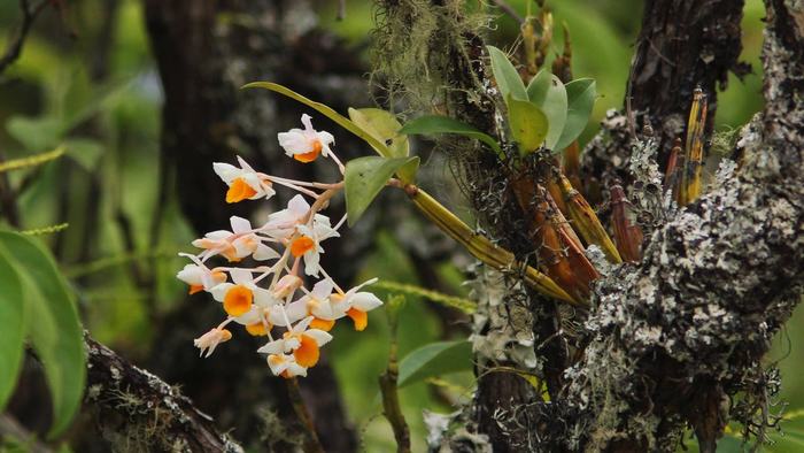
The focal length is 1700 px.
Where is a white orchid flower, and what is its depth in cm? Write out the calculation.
Location: (236, 243)
Edge pixels: (193, 240), (278, 253)
Span in pixels = sqrt((278 - 193)**2 + (253 - 240)**2) = 86 px
Physical span ~ 5.1 cm
Depth = focal length * physical span / span in pixels = 1700 * 5.1 / 86 = 100.8 cm
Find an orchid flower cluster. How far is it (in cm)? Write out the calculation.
Location: (278, 262)
Edge pixels: (276, 373), (280, 133)
Span in pixels = sqrt((280 - 276)**2 + (373 - 133)**2) = 240 px
Physical span ~ 14.2 cm
Depth = focal length * physical span / span in pixels = 1700 * 14.2 / 240 = 100.6 cm
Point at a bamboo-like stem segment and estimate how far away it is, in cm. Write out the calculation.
Location: (485, 246)
Edge pixels: (404, 189), (586, 306)
Span in pixels = sqrt((586 - 404)**2 + (306 - 189)**2) = 216 px
Physical span ~ 13.0 cm
Depth = focal length * physical span / span in pixels = 1700 * 13.0 / 216 = 102.3 cm
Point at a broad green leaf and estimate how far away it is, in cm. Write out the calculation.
Location: (325, 113)
Edge pixels: (252, 82), (389, 151)
Span in pixels = sqrt((389 - 252)**2 + (151 - 82)**2) = 153 px
Physical span ~ 9.0 cm
Depth = focal length * physical span / span in pixels = 1700 * 9.0 / 153 = 100.0 cm
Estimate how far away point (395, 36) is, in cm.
105.1
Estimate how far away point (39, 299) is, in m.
0.94
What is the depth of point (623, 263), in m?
1.01
